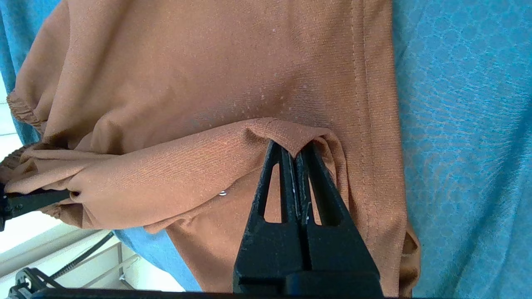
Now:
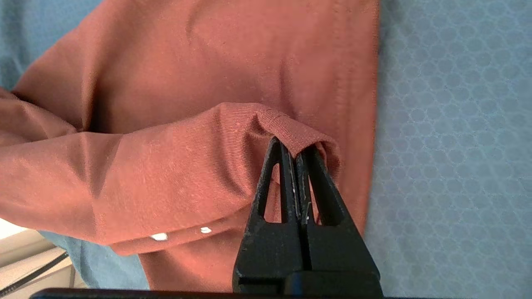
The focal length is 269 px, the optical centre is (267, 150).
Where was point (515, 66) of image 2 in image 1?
out of view
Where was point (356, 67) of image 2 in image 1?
[294, 0]
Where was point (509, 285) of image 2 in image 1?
[445, 174]
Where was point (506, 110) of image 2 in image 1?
[428, 16]
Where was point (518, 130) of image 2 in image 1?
[439, 33]
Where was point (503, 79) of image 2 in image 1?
out of view
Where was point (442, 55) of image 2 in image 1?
out of view
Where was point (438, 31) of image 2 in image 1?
out of view
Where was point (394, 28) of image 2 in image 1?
out of view
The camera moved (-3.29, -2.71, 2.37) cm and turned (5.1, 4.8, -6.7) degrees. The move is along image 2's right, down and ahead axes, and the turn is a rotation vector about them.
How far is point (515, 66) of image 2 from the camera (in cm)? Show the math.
Match in image 1: out of view, so can't triangulate
Depth by eye ~ 11.6 cm
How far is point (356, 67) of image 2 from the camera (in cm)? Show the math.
Match in image 1: (294, 0)
Lens distortion: small
Without the rotation = (294, 0) rotated by (-5.1, -4.8, 6.7) degrees = (286, 33)
Parallax in x = 286 - 356 = -70 px
Pixels from centre = 286 - 267 = 19 px
Depth = (focal length * move right - pixels from centre * move ahead) / parallax = (269 * (-3.29) - 19 * 2.37) / (-70) = (-885.01 - 45.03) / (-70) = -930.04 / (-70) = 13.3 cm
